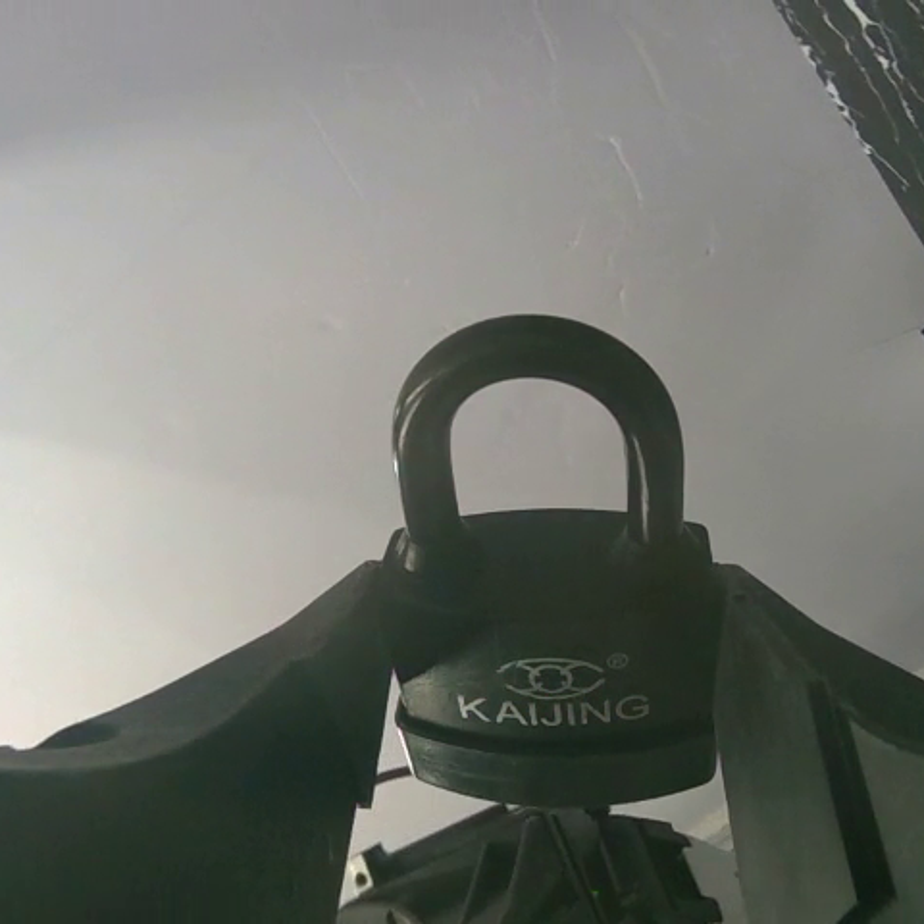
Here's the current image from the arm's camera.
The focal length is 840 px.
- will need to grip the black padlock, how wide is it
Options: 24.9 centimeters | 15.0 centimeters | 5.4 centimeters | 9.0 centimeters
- 5.4 centimeters
